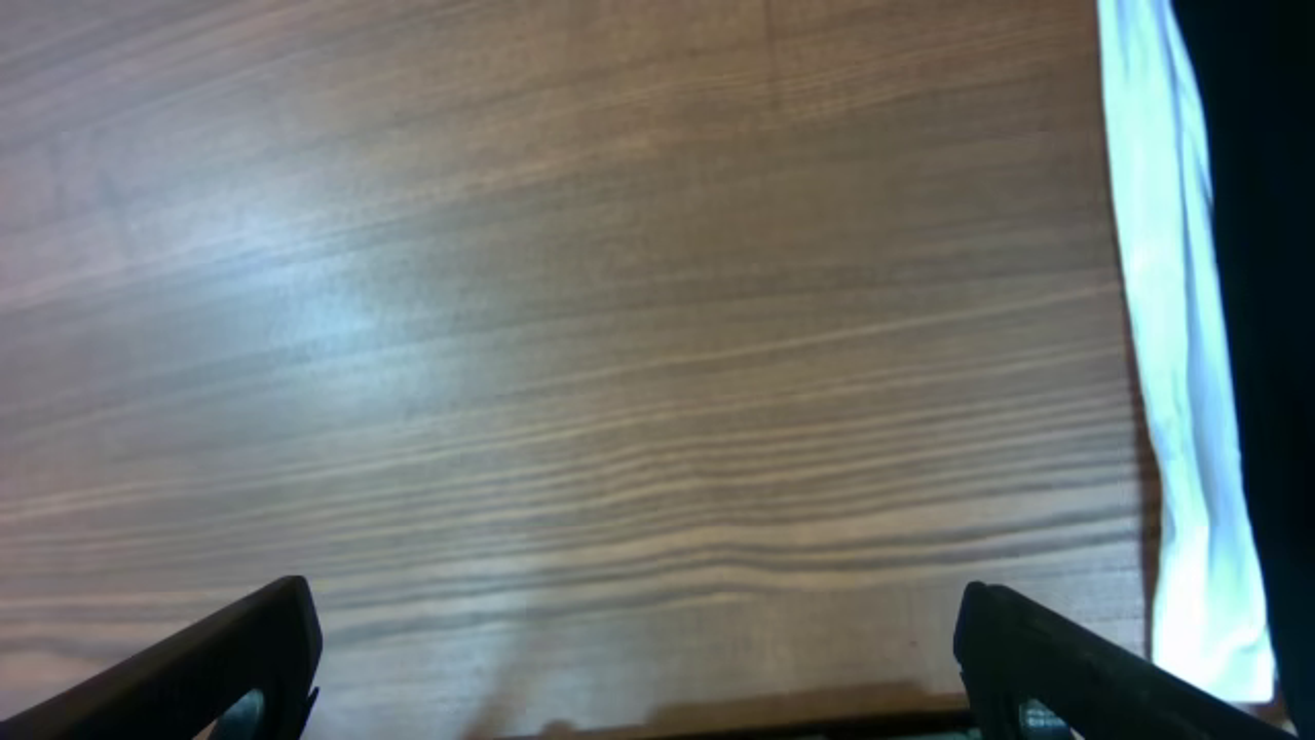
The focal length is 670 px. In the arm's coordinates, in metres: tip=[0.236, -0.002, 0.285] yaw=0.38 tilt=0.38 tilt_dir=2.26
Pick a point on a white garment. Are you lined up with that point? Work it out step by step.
White garment: pixel (1213, 627)
Spot straight below the gripper: (715, 393)
Error right in the image ~ 0.264 m
Error up in the image ~ -0.117 m
Image right, in the arm's axes = (cos(yaw), sin(yaw)) = (cos(0.38), sin(0.38)) = (0.929, 0.371)
Image up, in the arm's axes = (-sin(yaw), cos(yaw)) = (-0.371, 0.929)
Move = error right * image right + error up * image up = 0.264 * (0.929, 0.371) + (-0.117) * (-0.371, 0.929) = (0.289, -0.011) m
Goal = tip + move = (0.236, -0.002) + (0.289, -0.011) = (0.525, -0.013) m
Distance to move = sqrt(0.289**2 + (-0.011)**2) = 0.289 m
Lined up (within 0.02 m)? 0.289 >= 0.02, so no
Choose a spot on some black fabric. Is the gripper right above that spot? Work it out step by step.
Black fabric: pixel (1248, 40)
Spot straight below the gripper: (715, 393)
Error right in the image ~ 0.256 m
Error up in the image ~ 0.179 m
Image right, in the arm's axes = (cos(yaw), sin(yaw)) = (cos(0.38), sin(0.38)) = (0.929, 0.371)
Image up, in the arm's axes = (-sin(yaw), cos(yaw)) = (-0.371, 0.929)
Move = error right * image right + error up * image up = 0.256 * (0.929, 0.371) + 0.179 * (-0.371, 0.929) = (0.171, 0.261) m
Goal = tip + move = (0.236, -0.002) + (0.171, 0.261) = (0.407, 0.259) m
Distance to move = sqrt(0.171**2 + 0.261**2) = 0.312 m
Lined up (within 0.02 m)? 0.312 >= 0.02, so no
